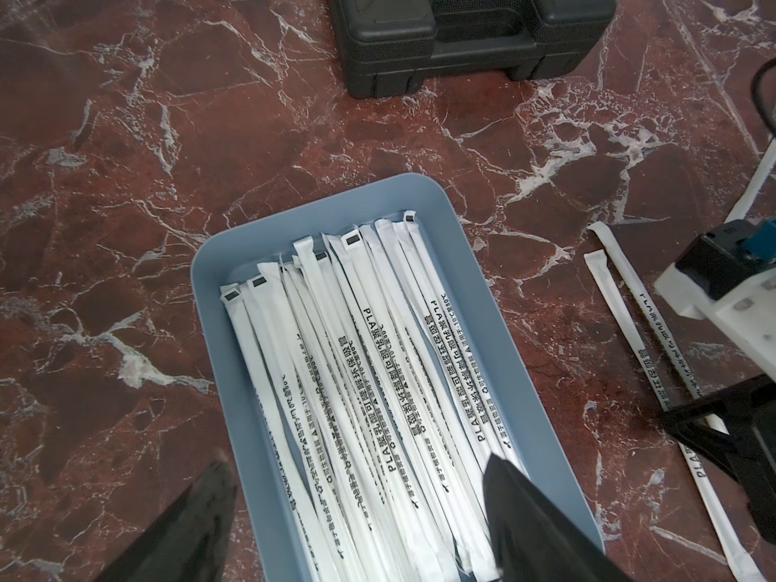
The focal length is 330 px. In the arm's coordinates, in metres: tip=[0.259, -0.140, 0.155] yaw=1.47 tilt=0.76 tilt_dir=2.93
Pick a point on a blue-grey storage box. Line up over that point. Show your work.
Blue-grey storage box: at (225, 261)
Going straight down, the gripper lands at: (338, 427)
Gap right in the picture ≈ -0.085 m
Gap up in the picture ≈ 0.108 m
Picture right, in the arm's axes = (cos(yaw), sin(yaw)) = (cos(1.47), sin(1.47)) = (0.101, 0.995)
Picture up, in the arm's axes = (-sin(yaw), cos(yaw)) = (-0.995, 0.101)
Move = gap right · picture right + gap up · picture up = -0.085 · (0.101, 0.995) + 0.108 · (-0.995, 0.101) = (-0.116, -0.074) m
Goal = tip + move = (0.259, -0.140) + (-0.116, -0.074) = (0.143, -0.214) m
Distance to move = √((-0.116)² + (-0.074)²) = 0.138 m
Lined up to begin with (within 0.02 m)? 0.138 ≥ 0.02, so no
